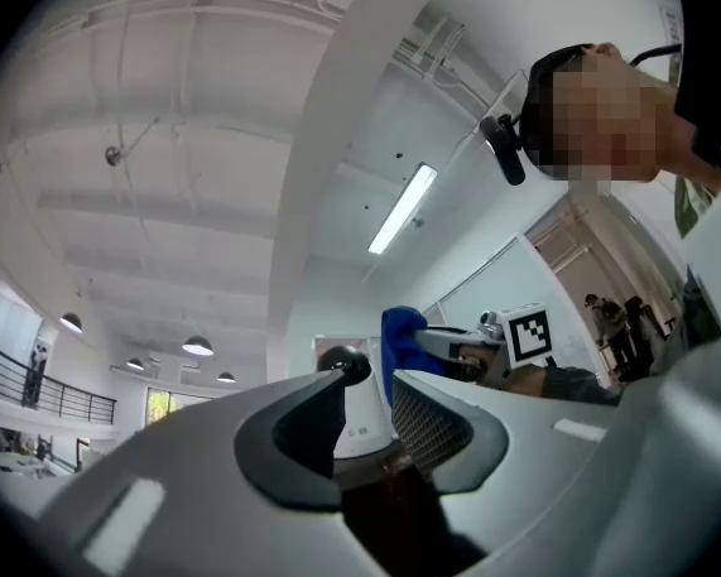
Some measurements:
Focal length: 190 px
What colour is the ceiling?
The ceiling is white.
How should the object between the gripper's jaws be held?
Gently by its sides, kept steady.
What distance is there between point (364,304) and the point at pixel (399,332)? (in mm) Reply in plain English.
Measured in 3D, the distance from point (364,304) to the point at pixel (399,332) is 3424 millimeters.
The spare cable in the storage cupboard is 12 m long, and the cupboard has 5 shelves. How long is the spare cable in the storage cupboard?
12 m
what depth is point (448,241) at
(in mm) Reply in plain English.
Measured from the camera, point (448,241) is 2619 millimeters away.
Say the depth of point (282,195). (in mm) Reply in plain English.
The picture puts point (282,195) at a depth of 792 millimeters.
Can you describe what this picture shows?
A wide-angle view from a gripper in a bright indoor space, with a white object between its jaws, a person wearing a head-mounted device, and a device with a square black-and-white marker nearby.
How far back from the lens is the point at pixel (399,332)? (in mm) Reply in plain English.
The depth of the point at pixel (399,332) is 242 millimeters.
